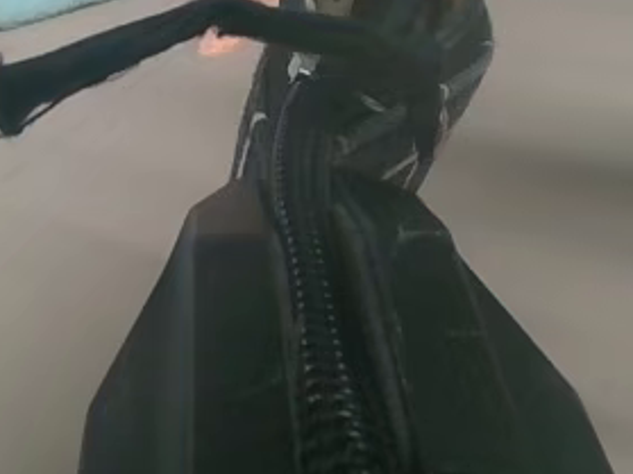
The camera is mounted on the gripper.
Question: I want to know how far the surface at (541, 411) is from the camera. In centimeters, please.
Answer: approx. 6.6 centimeters

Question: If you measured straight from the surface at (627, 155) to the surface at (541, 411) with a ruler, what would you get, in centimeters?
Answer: approx. 32.8 centimeters

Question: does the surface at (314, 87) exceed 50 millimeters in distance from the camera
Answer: yes

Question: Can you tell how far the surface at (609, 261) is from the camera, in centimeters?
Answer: approx. 30.4 centimeters

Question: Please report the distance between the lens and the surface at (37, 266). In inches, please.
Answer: approx. 12.1 inches

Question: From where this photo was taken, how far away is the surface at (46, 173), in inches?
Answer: approx. 14.4 inches

